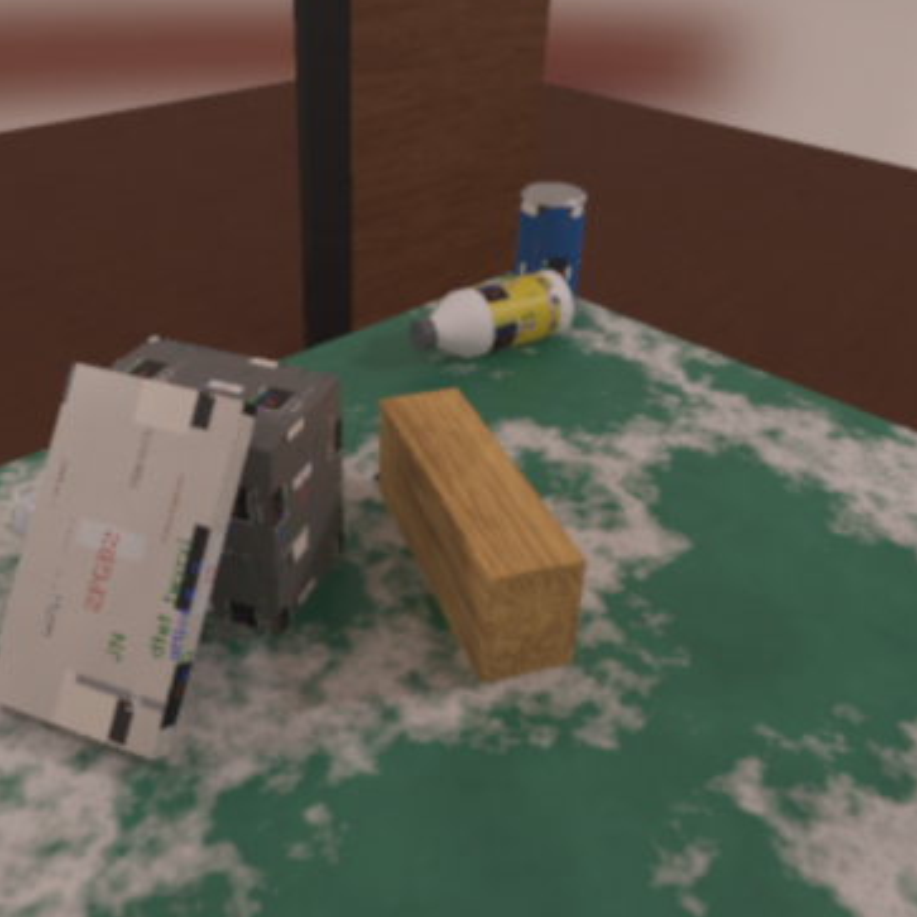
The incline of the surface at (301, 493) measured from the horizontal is 90°.
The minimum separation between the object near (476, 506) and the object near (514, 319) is 17.3 centimeters.
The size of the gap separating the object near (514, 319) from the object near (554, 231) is 1.4 centimeters.
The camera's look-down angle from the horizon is 33°.
